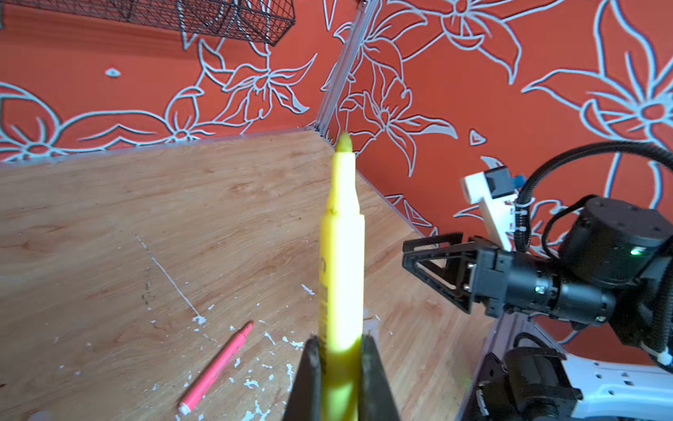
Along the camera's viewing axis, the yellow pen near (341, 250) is 8.4 cm out.
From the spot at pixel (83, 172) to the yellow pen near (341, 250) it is 58.8 cm.
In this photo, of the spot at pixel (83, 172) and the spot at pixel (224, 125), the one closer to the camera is the spot at pixel (83, 172).
